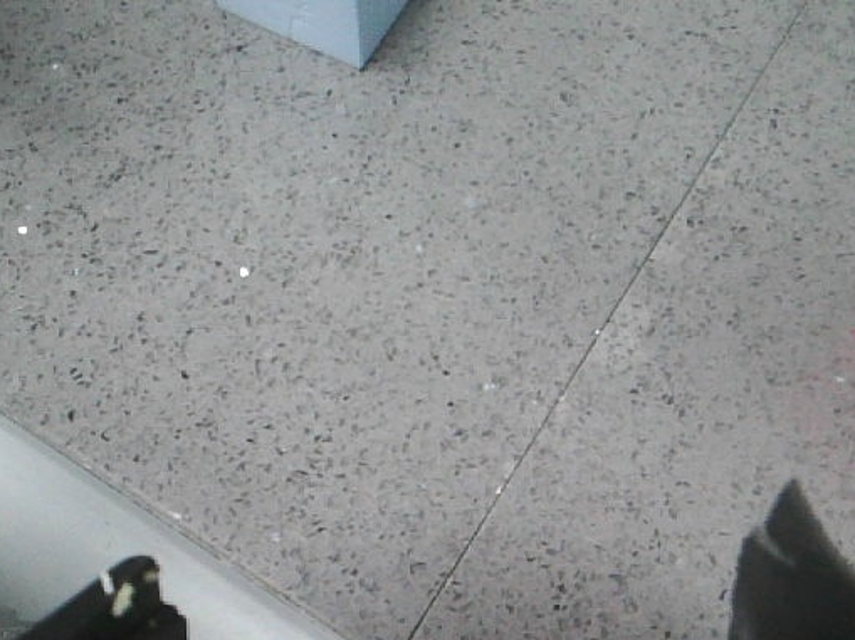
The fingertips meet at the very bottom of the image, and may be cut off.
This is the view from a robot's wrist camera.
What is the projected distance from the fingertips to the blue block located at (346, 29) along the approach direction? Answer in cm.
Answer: 21.1 cm
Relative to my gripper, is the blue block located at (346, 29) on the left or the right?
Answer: left
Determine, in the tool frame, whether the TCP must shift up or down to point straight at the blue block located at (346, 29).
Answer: up
